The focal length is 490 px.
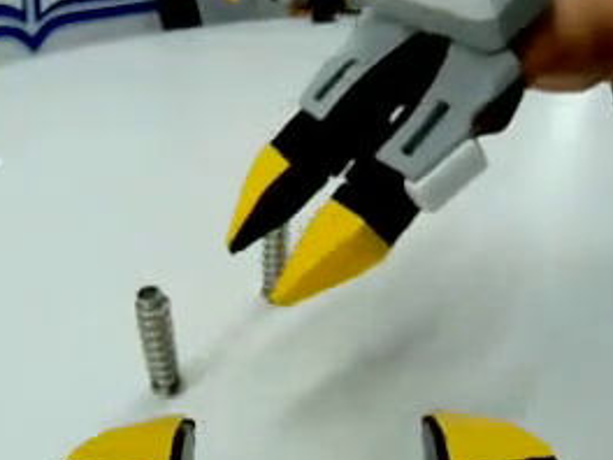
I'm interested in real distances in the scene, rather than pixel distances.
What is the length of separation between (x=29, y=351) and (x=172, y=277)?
104 mm

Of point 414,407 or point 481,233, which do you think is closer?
point 414,407

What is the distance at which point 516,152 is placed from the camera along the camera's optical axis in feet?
1.760

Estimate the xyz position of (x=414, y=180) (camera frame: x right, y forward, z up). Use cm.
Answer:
(3.9, 17.3, 1.8)

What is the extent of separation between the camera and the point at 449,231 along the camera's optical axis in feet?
1.217

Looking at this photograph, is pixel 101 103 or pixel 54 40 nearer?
pixel 101 103

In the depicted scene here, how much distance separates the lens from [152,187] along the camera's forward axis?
1.360ft

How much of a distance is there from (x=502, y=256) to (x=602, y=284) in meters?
0.080

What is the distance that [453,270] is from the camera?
1.066 ft

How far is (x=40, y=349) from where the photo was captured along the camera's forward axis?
0.236m

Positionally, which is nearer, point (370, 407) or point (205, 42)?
point (370, 407)

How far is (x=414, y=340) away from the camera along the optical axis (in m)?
0.266

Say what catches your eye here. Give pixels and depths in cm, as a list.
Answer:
- spring [159,335]: 20.4 cm

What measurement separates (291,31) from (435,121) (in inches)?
49.09

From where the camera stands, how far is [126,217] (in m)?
0.367

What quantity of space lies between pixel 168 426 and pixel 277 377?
0.143 m

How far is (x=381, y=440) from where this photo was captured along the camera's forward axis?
0.206 m

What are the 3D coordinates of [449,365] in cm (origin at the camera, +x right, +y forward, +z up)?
(7.5, 24.7, -7.3)
